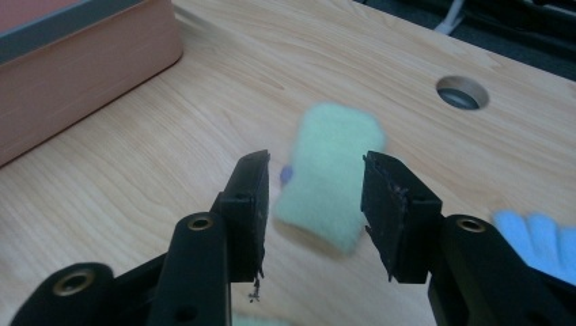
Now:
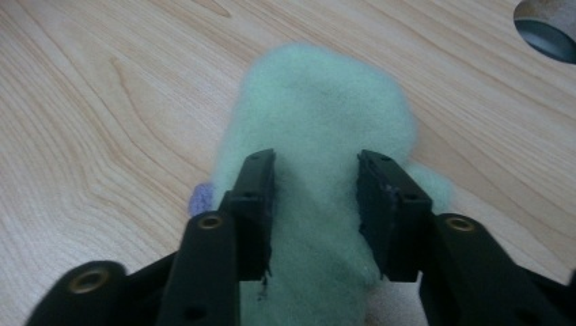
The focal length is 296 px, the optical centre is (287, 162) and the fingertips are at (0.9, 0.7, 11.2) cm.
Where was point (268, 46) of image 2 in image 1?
[307, 104]
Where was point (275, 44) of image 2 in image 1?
[310, 102]
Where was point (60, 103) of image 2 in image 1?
[200, 133]
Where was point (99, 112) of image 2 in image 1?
[221, 136]
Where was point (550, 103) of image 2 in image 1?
[457, 129]
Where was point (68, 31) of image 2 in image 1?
[197, 98]
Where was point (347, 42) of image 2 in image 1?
[348, 101]
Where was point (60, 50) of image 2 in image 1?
[194, 107]
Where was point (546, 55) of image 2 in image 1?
[454, 105]
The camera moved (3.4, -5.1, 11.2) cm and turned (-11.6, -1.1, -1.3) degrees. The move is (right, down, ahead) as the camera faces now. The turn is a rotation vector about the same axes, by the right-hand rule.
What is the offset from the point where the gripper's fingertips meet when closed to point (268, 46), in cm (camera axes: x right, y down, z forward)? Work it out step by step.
Same point in image 1: (307, 104)
Lens distortion: small
Without the rotation = (307, 104) rotated by (11.6, 1.1, 1.3) degrees = (316, 39)
Disparity in x = 316 - 268 = 48 px
Pixels from centre = 316 - 287 = 29 px
Depth = (focal length * move right - pixels from centre * move ahead) / disparity = (296 * 3.4 - 29 * 11.2) / 48 = (1006.4 - 324.8) / 48 = 681.6 / 48 = 14.2 cm
Right of the camera = (x - centre x) * depth / focal length = (268 - 287) * 14.2 / 296 = -0.9 cm
Down from the camera = (y - centre y) * depth / focal length = (46 - 162) * 14.2 / 296 = -5.6 cm
From the fingertips = (right, down, depth) - fingertips = (-0.9, -5.6, 14.2) - (0.9, 0.7, 11.2) = (-1.8, -6.3, 3.0) cm
Would the fingertips close on that exact spot? no
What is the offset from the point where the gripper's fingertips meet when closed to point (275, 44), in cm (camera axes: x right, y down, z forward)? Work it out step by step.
Same point in image 1: (310, 102)
Lens distortion: small
Without the rotation = (310, 102) rotated by (11.6, 1.1, 1.3) degrees = (320, 36)
Disparity in x = 320 - 275 = 45 px
Pixels from centre = 320 - 287 = 33 px
Depth = (focal length * move right - pixels from centre * move ahead) / disparity = (296 * 3.4 - 33 * 11.2) / 45 = (1006.4 - 369.6) / 45 = 636.8 / 45 = 14.2 cm
Right of the camera = (x - centre x) * depth / focal length = (275 - 287) * 14.2 / 296 = -0.6 cm
Down from the camera = (y - centre y) * depth / focal length = (44 - 162) * 14.2 / 296 = -5.7 cm
From the fingertips = (right, down, depth) - fingertips = (-0.6, -5.7, 14.2) - (0.9, 0.7, 11.2) = (-1.5, -6.4, 3.0) cm
Would the fingertips close on that exact spot? no
